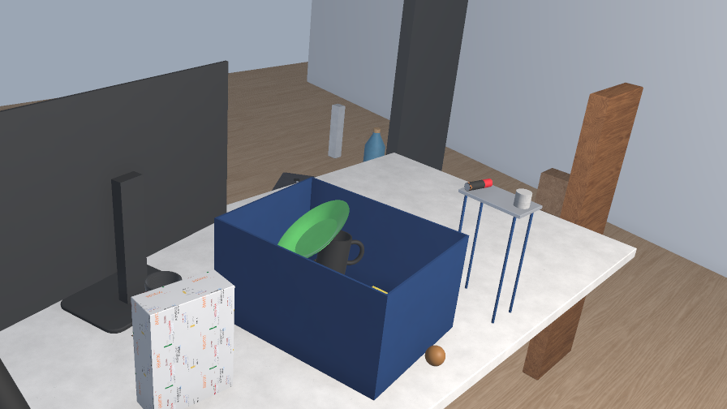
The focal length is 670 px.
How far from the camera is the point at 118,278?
136.0 cm

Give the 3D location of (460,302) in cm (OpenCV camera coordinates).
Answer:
(21.9, 22.1, 151.9)

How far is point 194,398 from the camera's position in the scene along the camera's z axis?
114.0 cm

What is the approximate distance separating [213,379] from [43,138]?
495mm

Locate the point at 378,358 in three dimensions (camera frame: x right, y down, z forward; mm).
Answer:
(26, 265, 1159)

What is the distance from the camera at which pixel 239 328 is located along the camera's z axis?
4.437 feet

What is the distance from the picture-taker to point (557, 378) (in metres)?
2.768

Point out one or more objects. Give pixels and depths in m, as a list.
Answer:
- box (183, 341): 1.076 m
- mug (339, 252): 1.392 m
- ball (435, 355): 1.280 m
- monitor (107, 191): 1.273 m

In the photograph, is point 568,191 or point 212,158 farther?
point 568,191

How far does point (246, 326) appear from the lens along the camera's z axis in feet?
4.405

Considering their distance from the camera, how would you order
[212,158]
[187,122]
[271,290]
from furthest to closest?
[212,158] > [187,122] > [271,290]

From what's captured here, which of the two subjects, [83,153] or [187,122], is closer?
[83,153]

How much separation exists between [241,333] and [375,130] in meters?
1.617

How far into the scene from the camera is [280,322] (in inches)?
50.37

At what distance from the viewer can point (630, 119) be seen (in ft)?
8.090

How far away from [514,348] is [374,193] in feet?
2.482

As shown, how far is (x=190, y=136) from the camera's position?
4.694 feet

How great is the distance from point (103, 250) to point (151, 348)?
1.151 ft
